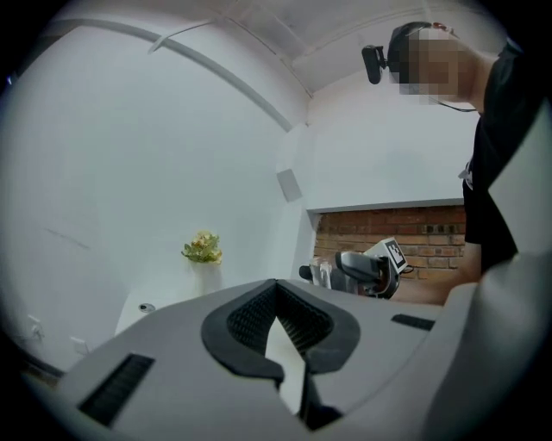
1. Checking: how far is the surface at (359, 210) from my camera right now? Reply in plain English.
The depth of the surface at (359, 210) is 747 millimetres.
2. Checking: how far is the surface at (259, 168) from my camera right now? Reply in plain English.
The depth of the surface at (259, 168) is 795 millimetres.
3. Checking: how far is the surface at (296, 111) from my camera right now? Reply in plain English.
The depth of the surface at (296, 111) is 1020 millimetres.
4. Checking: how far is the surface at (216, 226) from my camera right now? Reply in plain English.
The depth of the surface at (216, 226) is 605 millimetres.
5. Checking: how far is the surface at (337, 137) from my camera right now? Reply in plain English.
The depth of the surface at (337, 137) is 851 millimetres.
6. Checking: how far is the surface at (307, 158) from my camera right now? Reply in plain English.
The depth of the surface at (307, 158) is 918 millimetres.
